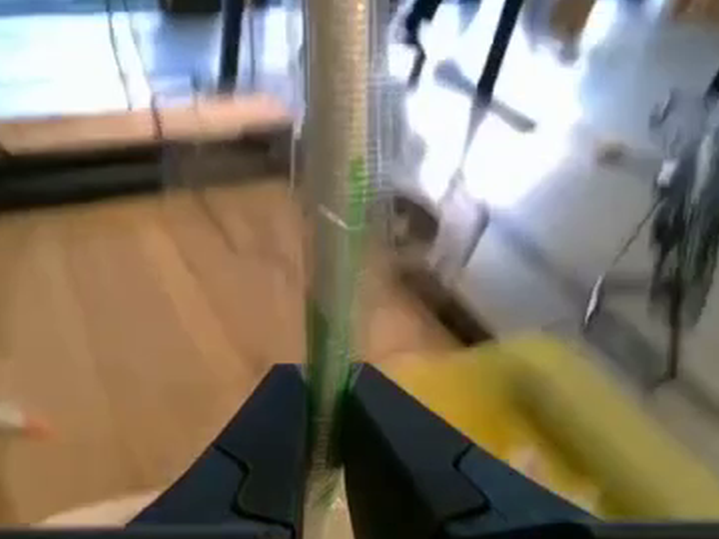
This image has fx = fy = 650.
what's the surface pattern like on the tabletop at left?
It has a light brown wood look with faint lengthwise streaks.
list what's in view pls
Dark gripper fingers, an upright shiny item with some green on it, a wooden surface, a yellow object, a grey floor and some blurry dark legs or poles.
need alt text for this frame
Motion-blurred wrist camera view of dark gripper fingers at an upright item, with a workspace behind.
what depth is the point @ (314, 396) at
Give it in centimetres.
9.5 cm
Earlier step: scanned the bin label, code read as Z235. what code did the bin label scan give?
Z235
